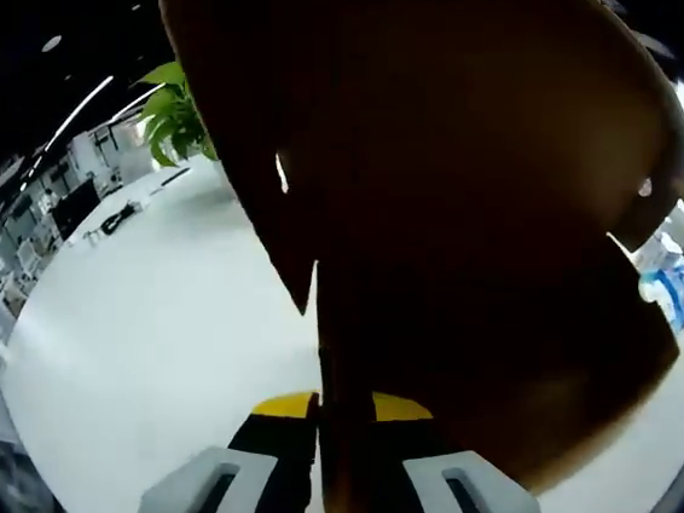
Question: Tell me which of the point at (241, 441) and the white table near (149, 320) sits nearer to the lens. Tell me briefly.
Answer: The point at (241, 441), it seems.

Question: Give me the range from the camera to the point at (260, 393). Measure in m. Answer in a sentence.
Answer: It's roughly 0.19 metres from the lens.

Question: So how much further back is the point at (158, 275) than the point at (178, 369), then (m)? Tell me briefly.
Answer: Roughly 0.12 metres.

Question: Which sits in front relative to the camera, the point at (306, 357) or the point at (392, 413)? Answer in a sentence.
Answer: The point at (392, 413) is closest.

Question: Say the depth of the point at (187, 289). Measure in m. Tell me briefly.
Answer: 0.29 metres, roughly.

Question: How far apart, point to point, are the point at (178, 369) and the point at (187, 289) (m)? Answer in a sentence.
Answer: I'd say 0.12 metres.

